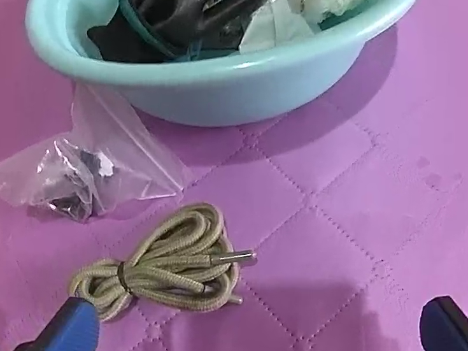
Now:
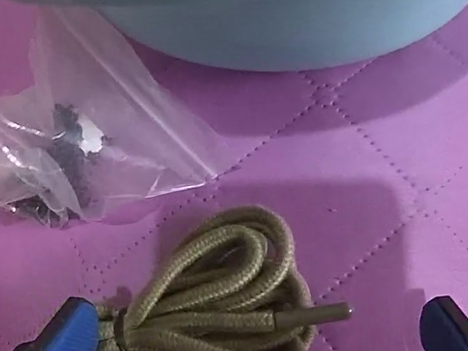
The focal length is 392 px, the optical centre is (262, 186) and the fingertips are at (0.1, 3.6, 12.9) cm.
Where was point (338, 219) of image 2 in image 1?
[256, 212]
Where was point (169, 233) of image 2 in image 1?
[152, 223]
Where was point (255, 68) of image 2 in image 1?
[208, 125]
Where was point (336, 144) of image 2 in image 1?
[256, 170]
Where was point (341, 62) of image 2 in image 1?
[261, 118]
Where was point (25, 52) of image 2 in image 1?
[66, 108]
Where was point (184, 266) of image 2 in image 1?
[159, 234]
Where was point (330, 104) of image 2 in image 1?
[253, 146]
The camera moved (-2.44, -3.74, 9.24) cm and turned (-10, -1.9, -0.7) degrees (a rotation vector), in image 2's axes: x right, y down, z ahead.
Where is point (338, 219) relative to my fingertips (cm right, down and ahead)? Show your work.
Match in image 1: (256, 212)
Lens distortion: small
Corrected for the turn = (256, 212) rotated by (10, 1.9, 0.7) degrees = (269, 143)
Parallax in y = 143 - 219 = -76 px
Pixels from centre = 143 - 186 = -43 px
Depth = (focal length · move down - pixels from centre · move ahead) / parallax = (392 · (-3.74) - (-43) · 9.24) / (-76) = (-1466.08 - (-397.32)) / (-76) = -1068.76 / (-76) = 14.1 cm
Right of the camera = (x - centre x) · depth / focal length = (338 - 262) · 14.1 / 392 = 2.7 cm
Down from the camera = (y - centre y) · depth / focal length = (219 - 186) · 14.1 / 392 = 1.2 cm
From the fingertips = (right, down, depth) - fingertips = (2.7, 1.2, 14.1) - (0.1, 3.6, 12.9) = (2.6, -2.4, 1.2) cm
Is that point where the fingertips would close? no
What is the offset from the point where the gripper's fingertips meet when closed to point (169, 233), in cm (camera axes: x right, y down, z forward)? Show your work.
Match in image 1: (152, 223)
Lens distortion: small
Corrected for the turn = (152, 223) rotated by (10, 1.9, 0.7) degrees = (166, 153)
Parallax in y = 153 - 233 = -80 px
Pixels from centre = 153 - 186 = -33 px
Depth = (focal length · move down - pixels from centre · move ahead) / parallax = (392 · (-3.74) - (-33) · 9.24) / (-80) = (-1466.08 - (-304.92)) / (-80) = -1161.16 / (-80) = 14.5 cm
Right of the camera = (x - centre x) · depth / focal length = (169 - 262) · 14.5 / 392 = -3.4 cm
Down from the camera = (y - centre y) · depth / focal length = (233 - 186) · 14.5 / 392 = 1.7 cm
From the fingertips = (right, down, depth) - fingertips = (-3.4, 1.7, 14.5) - (0.1, 3.6, 12.9) = (-3.5, -1.9, 1.6) cm
Is that point where the fingertips would close? no
